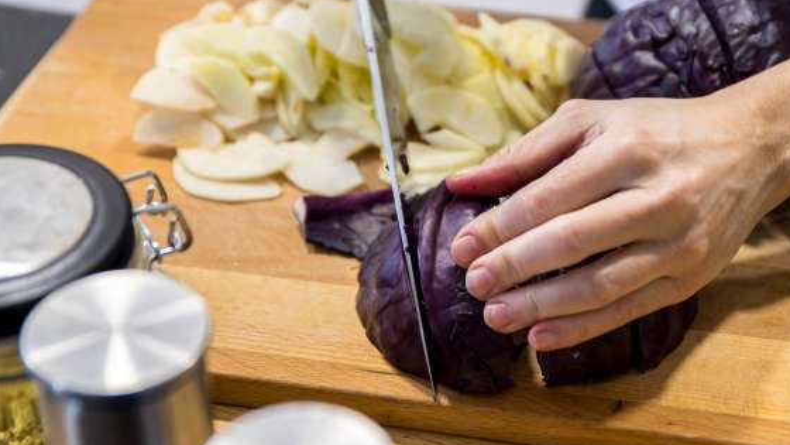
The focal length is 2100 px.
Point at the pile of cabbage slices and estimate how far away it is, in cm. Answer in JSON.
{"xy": [326, 102], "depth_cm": 96.9}
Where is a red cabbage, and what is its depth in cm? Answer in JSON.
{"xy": [440, 290], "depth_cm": 81.2}
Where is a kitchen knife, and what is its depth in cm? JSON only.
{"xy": [387, 116], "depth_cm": 86.0}
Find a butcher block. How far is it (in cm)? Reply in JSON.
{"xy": [679, 408], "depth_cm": 80.8}
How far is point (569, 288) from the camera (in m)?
0.794
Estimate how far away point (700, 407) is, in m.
0.809
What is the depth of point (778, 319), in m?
0.853
